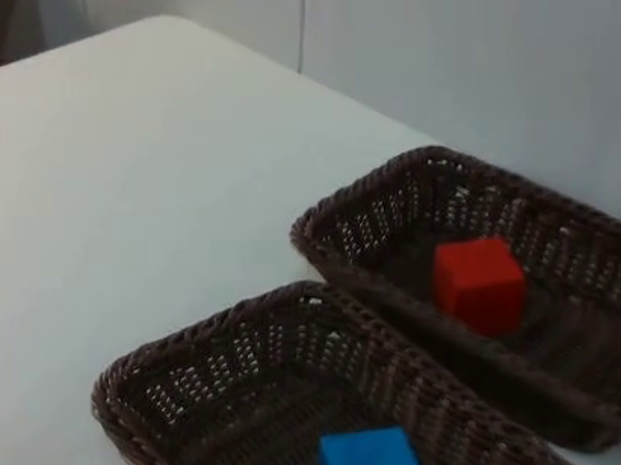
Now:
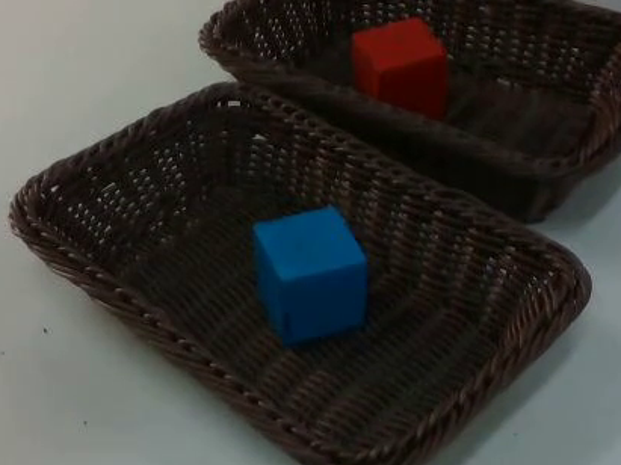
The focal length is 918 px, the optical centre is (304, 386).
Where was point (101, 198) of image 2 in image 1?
[179, 381]
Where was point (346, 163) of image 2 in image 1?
[416, 378]
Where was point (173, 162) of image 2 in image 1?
[250, 350]
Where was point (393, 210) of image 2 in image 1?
[456, 432]
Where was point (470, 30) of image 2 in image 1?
[548, 247]
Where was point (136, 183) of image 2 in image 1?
[213, 368]
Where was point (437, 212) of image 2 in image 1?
[500, 444]
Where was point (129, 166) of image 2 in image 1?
[208, 353]
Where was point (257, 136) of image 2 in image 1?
[333, 334]
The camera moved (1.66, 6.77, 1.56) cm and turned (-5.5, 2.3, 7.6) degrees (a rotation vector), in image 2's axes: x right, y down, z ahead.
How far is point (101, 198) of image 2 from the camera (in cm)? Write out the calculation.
Match in image 1: (179, 381)
Lens distortion: small
With the camera's turn undone = (179, 381) rotated by (5.5, -2.3, -7.6) degrees = (135, 312)
Disparity in y = 312 - 198 = 114 px
Pixels from centre = 312 - 386 = -74 px
Depth = (focal length * move down - pixels from centre * move ahead) / disparity = (918 * 6.77 - (-74) * 1.56) / 114 = (6214.86 - (-115.44)) / 114 = 6330.3 / 114 = 55.5 cm
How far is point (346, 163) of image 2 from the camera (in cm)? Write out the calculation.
Match in image 1: (416, 378)
Lens distortion: small
With the camera's turn undone = (416, 378) rotated by (5.5, -2.3, -7.6) degrees = (372, 278)
Disparity in y = 278 - 163 = 115 px
Pixels from centre = 278 - 386 = -108 px
Depth = (focal length * move down - pixels from centre * move ahead) / disparity = (918 * 6.77 - (-108) * 1.56) / 115 = (6214.86 - (-168.48)) / 115 = 6383.34 / 115 = 55.5 cm
